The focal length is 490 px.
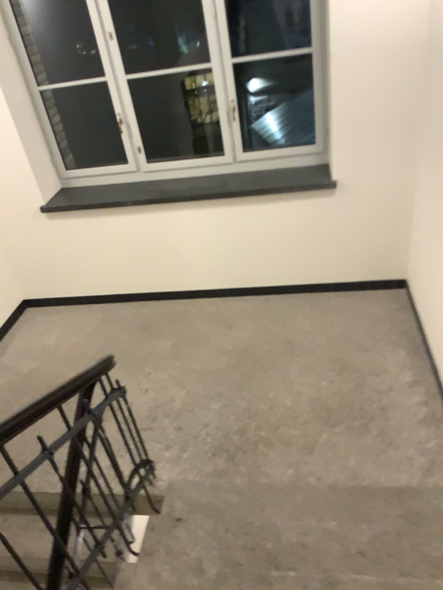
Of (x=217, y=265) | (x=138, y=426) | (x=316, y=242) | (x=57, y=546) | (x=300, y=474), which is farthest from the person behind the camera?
(x=217, y=265)

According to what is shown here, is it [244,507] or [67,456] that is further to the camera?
[244,507]

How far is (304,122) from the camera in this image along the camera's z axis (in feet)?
12.1

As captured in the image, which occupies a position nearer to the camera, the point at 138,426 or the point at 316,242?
the point at 138,426

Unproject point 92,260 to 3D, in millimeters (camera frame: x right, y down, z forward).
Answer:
(-1129, -249, 4285)

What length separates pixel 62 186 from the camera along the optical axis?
3.98 meters

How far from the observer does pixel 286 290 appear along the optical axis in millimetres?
4125

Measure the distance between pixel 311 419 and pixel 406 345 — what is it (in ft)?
3.03

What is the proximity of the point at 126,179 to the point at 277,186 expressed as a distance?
1218 millimetres

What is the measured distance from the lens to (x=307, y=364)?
3387 millimetres

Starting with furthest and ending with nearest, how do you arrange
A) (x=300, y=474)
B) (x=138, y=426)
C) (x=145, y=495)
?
(x=138, y=426)
(x=300, y=474)
(x=145, y=495)

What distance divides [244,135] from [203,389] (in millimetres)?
1974

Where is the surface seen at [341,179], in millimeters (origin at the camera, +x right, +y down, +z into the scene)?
(887, -799, 3564)

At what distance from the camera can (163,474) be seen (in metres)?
2.72

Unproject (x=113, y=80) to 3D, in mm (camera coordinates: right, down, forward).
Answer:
(-800, -1552, 3625)

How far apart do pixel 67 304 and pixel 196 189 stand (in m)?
1.67

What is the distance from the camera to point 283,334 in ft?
12.1

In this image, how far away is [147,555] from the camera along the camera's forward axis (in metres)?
2.02

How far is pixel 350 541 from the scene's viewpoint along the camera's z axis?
80.3 inches

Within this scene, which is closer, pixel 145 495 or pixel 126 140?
pixel 145 495

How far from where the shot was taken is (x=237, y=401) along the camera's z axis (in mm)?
3197

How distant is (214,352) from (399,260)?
1651 millimetres

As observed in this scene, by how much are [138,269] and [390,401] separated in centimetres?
235
